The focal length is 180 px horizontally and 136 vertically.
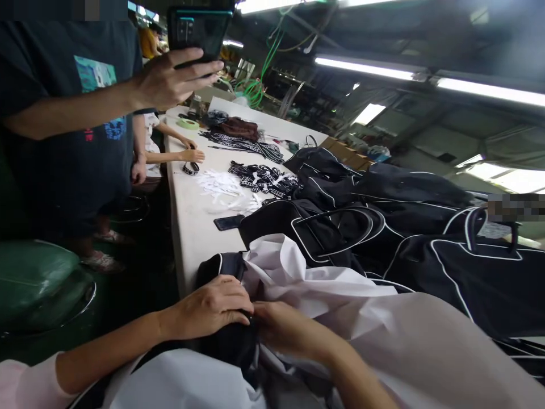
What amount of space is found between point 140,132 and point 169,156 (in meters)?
0.191

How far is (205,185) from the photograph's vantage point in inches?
35.70

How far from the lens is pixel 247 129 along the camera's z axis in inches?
62.81

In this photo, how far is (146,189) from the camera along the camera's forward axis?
1019mm

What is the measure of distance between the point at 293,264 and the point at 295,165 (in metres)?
1.427

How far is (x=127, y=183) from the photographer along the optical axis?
0.649 m

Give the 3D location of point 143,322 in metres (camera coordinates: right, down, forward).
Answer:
(-0.177, 0.217, 0.218)

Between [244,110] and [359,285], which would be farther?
[244,110]

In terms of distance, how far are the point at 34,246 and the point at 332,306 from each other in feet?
3.137

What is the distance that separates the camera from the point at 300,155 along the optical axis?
1.596 metres

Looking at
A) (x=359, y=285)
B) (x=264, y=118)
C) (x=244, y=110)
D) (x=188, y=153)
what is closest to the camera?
(x=359, y=285)

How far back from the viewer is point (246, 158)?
1.361 meters

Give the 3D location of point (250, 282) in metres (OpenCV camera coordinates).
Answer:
(-0.048, 0.221, 0.380)

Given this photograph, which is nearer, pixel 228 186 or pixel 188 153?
pixel 188 153

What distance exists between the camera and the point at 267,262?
0.405 meters

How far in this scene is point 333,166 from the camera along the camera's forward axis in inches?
55.88

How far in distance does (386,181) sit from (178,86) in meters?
0.803

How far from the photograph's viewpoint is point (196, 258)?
57.4 centimetres

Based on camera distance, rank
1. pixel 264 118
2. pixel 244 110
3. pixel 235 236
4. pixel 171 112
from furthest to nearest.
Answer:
pixel 264 118 → pixel 244 110 → pixel 171 112 → pixel 235 236

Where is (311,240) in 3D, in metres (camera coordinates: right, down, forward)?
(0.114, 0.144, 0.575)

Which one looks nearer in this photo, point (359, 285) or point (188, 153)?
point (359, 285)

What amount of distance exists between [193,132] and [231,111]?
558 millimetres

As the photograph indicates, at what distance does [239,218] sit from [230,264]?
47.7 centimetres
